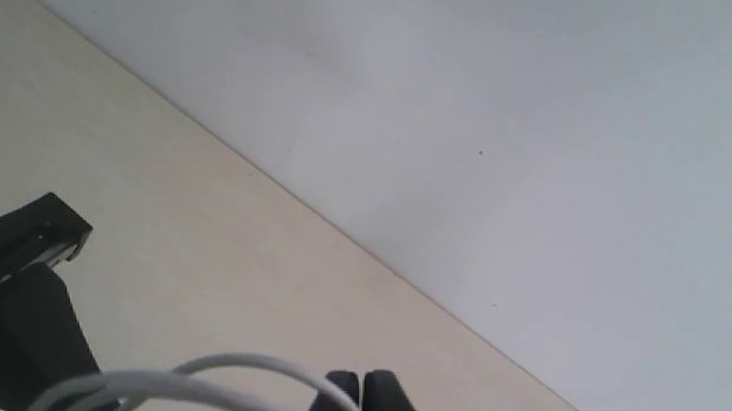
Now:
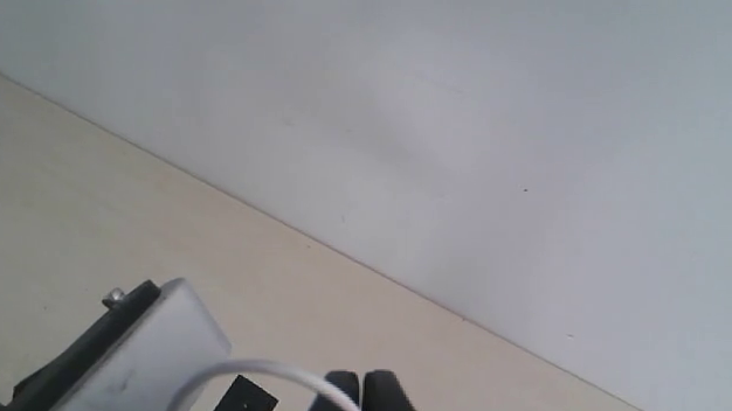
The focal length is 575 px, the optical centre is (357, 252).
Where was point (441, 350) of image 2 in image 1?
[366, 300]
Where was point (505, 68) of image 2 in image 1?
[486, 20]
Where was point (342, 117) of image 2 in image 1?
[306, 39]
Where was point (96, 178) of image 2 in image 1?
[19, 54]
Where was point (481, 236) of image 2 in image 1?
[426, 193]
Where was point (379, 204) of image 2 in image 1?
[329, 142]
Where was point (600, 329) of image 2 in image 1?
[521, 303]
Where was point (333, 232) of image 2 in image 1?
[276, 163]
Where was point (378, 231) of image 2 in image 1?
[323, 170]
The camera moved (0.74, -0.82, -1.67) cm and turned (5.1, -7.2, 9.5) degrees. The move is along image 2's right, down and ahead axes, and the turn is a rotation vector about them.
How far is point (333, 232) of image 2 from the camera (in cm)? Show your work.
In image 1: (276, 163)
Lens distortion: small
Corrected for the turn = (276, 163) rotated by (-5.1, 7.2, -9.5) degrees = (340, 224)
Disparity in y = 224 − 232 = -8 px, too small to triangulate
Estimated depth ≈ 58.1 cm
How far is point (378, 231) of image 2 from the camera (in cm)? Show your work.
In image 1: (323, 170)
Lens distortion: small
Corrected for the turn = (323, 170) rotated by (-5.1, 7.2, -9.5) degrees = (386, 222)
Disparity in y = 222 − 231 = -9 px, too small to triangulate
Estimated depth ≈ 55.1 cm
